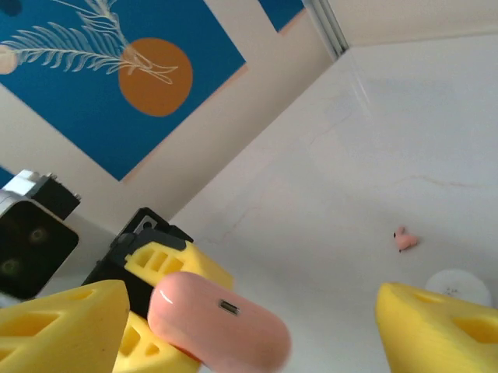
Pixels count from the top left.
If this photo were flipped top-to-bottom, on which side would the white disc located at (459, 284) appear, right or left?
right
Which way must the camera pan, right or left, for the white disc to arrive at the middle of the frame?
right
